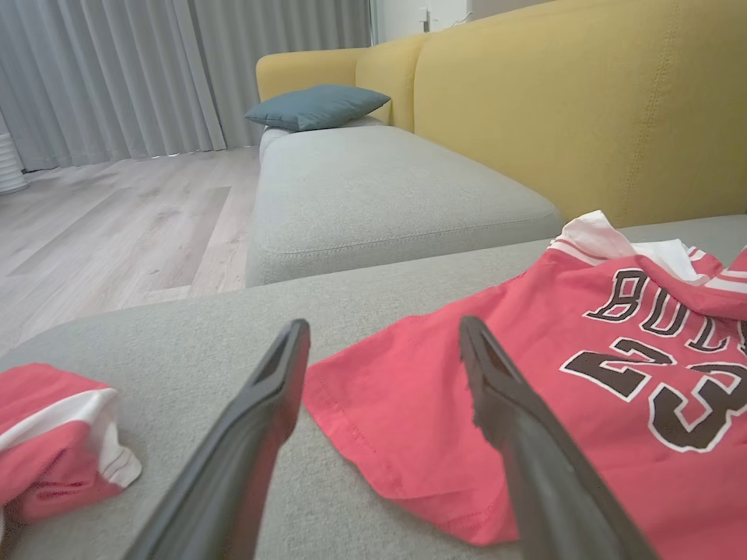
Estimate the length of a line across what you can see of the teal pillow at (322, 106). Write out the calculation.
Physical size ≈ 66.9 cm
Endpoints: (245, 115), (390, 99)
Apparent size = √((390 - 245)² + (115 - 99)²) = 146 px
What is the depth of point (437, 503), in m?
0.175
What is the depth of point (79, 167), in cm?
308.6
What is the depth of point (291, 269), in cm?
57.5
